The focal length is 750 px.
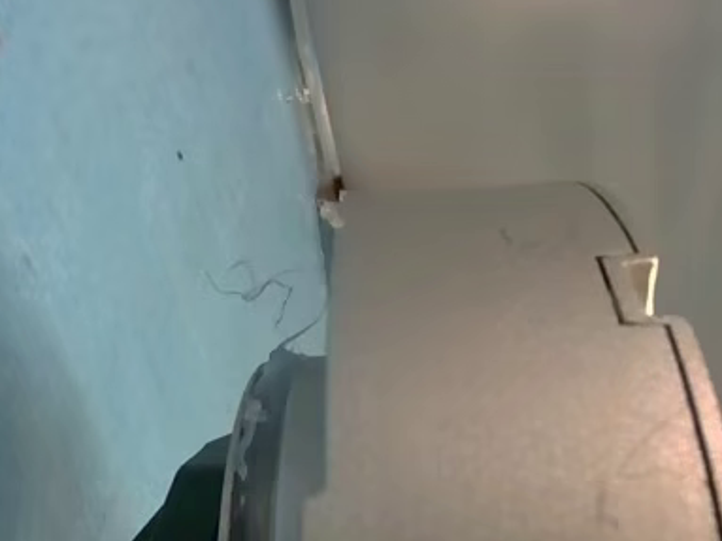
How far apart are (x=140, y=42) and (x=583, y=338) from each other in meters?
0.231

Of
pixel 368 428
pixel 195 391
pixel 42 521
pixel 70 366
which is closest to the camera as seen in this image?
pixel 368 428

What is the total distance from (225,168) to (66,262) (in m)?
0.161

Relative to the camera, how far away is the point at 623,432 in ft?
0.208

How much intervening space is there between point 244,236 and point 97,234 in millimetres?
156

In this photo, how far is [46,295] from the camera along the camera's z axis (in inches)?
7.04

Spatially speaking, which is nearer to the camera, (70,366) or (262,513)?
(262,513)

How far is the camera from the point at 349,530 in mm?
59

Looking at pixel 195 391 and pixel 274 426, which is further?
pixel 195 391

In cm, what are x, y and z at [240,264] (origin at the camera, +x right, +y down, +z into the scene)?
(-5.6, -0.2, 35.2)

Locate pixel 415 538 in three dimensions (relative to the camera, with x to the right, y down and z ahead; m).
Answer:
(0.004, 0.022, 0.059)

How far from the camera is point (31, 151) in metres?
0.182

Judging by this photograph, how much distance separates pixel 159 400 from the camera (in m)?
0.237

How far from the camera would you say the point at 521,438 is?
6.3 cm

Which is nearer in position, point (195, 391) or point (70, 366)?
point (70, 366)

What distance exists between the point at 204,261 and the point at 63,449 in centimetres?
13.5

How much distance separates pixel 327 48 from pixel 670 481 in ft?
1.669

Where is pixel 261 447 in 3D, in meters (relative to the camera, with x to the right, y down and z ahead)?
(-0.010, 0.018, 0.073)

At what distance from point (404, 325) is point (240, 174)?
311mm

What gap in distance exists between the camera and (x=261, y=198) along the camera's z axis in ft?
1.344

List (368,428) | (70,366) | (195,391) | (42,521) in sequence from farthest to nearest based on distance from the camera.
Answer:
(195,391) → (70,366) → (42,521) → (368,428)

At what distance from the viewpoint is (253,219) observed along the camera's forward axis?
38.5 centimetres

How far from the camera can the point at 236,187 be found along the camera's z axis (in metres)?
0.360
